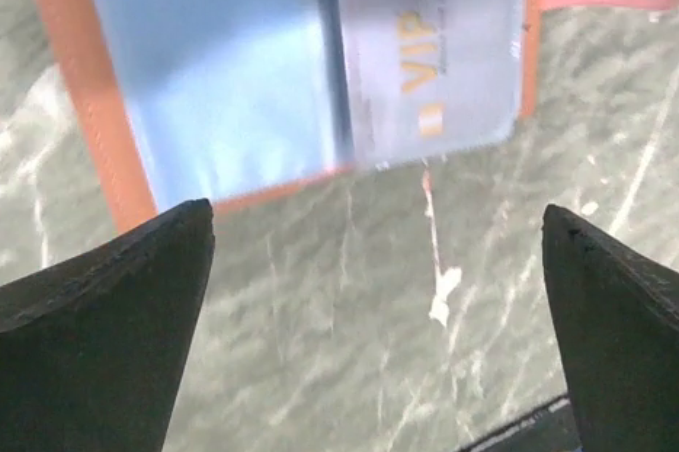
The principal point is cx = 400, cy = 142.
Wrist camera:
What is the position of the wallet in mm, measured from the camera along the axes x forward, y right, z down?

(182, -31, -40)

